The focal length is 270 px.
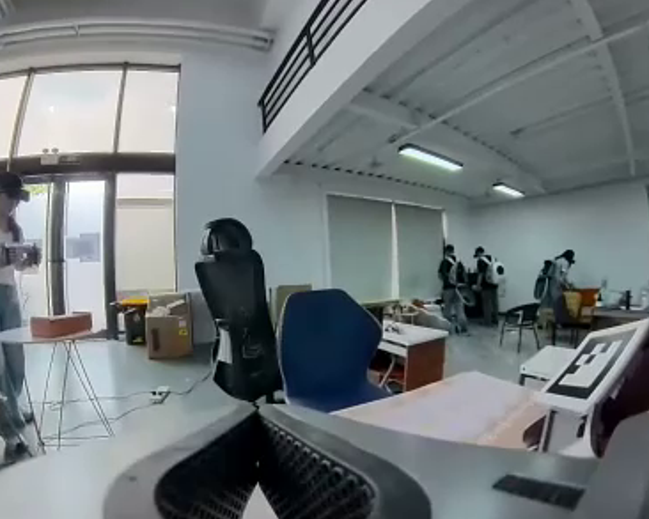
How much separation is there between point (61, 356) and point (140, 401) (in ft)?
5.066

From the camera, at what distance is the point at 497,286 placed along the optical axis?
4966mm

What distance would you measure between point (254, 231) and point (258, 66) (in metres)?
2.736

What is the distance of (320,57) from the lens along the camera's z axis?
2.345 meters

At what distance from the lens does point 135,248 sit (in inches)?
117.39

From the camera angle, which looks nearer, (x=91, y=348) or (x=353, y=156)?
(x=91, y=348)

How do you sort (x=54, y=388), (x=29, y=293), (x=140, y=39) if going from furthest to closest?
(x=140, y=39) → (x=29, y=293) → (x=54, y=388)

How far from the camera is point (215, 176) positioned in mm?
3357

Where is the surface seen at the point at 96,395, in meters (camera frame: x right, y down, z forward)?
(-1.536, 0.968, 1.290)

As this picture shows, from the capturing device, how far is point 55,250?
7.808 feet

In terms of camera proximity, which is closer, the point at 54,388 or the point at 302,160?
the point at 54,388

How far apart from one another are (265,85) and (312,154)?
1.468 m

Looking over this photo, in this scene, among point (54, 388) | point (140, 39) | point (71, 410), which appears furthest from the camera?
point (140, 39)

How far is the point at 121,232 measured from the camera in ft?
9.498

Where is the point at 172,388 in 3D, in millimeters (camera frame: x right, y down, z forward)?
(-1071, 963, 1617)

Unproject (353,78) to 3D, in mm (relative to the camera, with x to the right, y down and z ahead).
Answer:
(273, -1347, 1867)

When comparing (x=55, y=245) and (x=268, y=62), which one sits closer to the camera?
(x=55, y=245)

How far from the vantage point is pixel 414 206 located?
5250mm

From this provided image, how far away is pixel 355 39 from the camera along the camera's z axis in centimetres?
173.3

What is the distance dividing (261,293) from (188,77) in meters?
3.937

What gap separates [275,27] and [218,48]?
940mm

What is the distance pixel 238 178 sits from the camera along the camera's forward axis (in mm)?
3519

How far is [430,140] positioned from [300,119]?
1525 mm
